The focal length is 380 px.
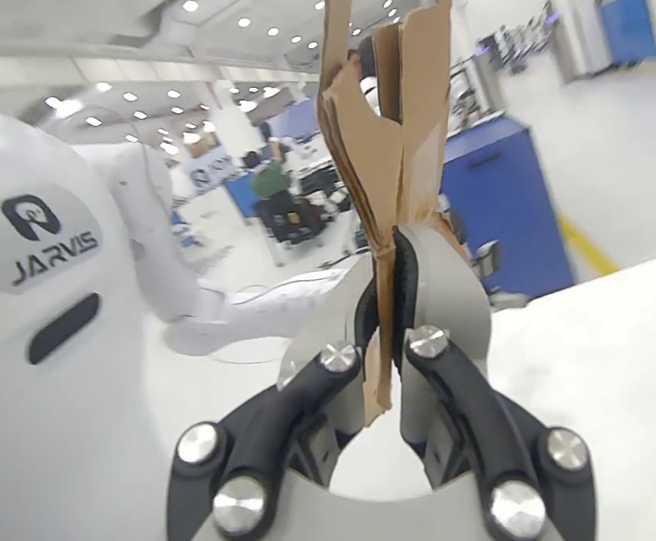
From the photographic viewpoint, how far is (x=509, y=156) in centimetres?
139.5

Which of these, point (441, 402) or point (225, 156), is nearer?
point (441, 402)

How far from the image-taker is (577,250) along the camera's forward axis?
1923mm

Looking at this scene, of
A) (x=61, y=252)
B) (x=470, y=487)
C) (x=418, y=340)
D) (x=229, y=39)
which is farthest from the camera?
(x=229, y=39)

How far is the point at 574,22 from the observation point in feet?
14.755

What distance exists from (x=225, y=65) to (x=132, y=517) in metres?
7.493

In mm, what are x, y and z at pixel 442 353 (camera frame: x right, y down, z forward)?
(26, 18, 82)

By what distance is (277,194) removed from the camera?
429.9 cm

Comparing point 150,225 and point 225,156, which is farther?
point 225,156

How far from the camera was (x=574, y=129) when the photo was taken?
11.832 feet

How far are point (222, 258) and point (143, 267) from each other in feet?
15.985

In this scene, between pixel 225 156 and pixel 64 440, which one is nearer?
pixel 64 440

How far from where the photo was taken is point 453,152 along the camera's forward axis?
1.552 m

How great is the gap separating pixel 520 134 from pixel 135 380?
1493 mm

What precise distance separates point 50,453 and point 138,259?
294 millimetres

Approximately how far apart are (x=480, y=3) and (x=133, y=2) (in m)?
5.134

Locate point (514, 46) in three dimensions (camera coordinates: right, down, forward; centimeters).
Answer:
(310.6, -371.4, 565.1)

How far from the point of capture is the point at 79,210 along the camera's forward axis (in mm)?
288

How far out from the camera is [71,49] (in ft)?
16.135

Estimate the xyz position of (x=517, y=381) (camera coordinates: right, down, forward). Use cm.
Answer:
(32.6, 18.9, 61.3)

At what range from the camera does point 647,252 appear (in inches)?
64.18

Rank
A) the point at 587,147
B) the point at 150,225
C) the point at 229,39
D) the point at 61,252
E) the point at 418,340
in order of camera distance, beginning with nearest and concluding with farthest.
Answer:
the point at 418,340 < the point at 61,252 < the point at 150,225 < the point at 587,147 < the point at 229,39

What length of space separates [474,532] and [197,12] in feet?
23.039
